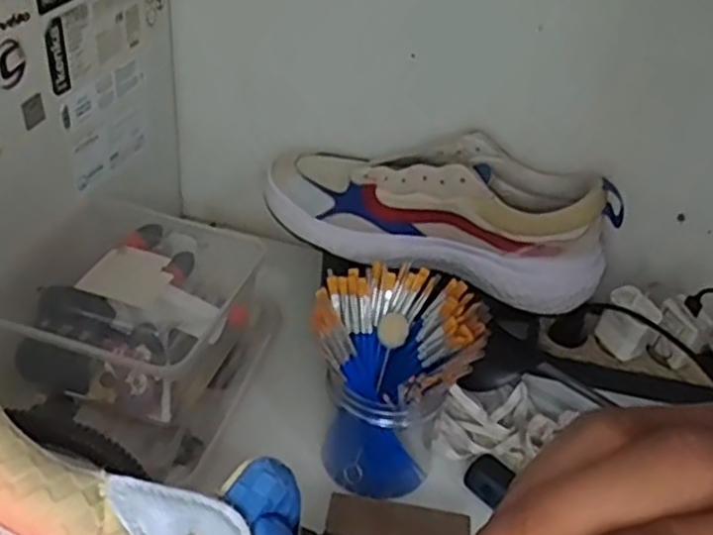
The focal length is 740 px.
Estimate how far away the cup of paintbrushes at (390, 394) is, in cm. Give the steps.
Edges: (402, 266), (402, 496)
Actual size ≈ 16.9 cm
Size in pixels = 496 - 266 = 230 px
Distance from the camera = focal length · actual size / size in pixels = 740 · 16.9 / 230 = 54.4 cm
